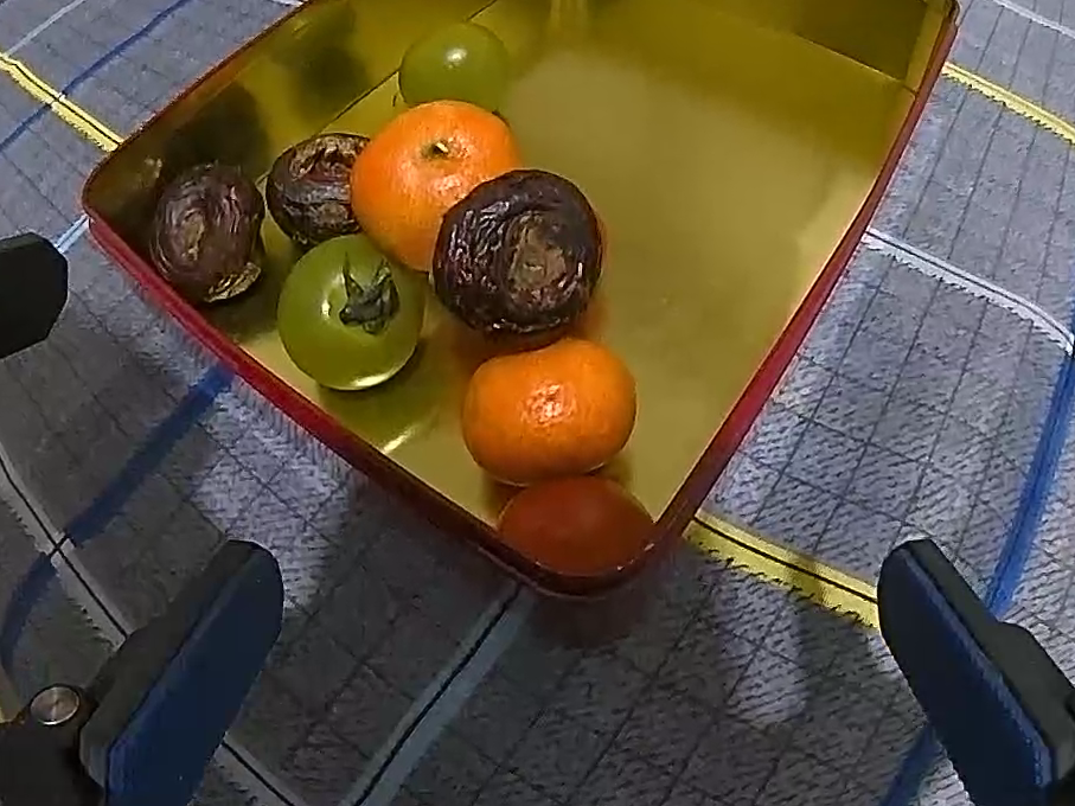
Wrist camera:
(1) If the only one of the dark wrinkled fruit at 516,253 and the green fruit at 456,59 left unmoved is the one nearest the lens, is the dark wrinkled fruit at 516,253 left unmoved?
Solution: yes
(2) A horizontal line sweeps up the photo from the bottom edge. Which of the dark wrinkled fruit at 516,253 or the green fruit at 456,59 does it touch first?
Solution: the dark wrinkled fruit
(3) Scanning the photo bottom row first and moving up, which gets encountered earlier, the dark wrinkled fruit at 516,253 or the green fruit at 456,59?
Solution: the dark wrinkled fruit
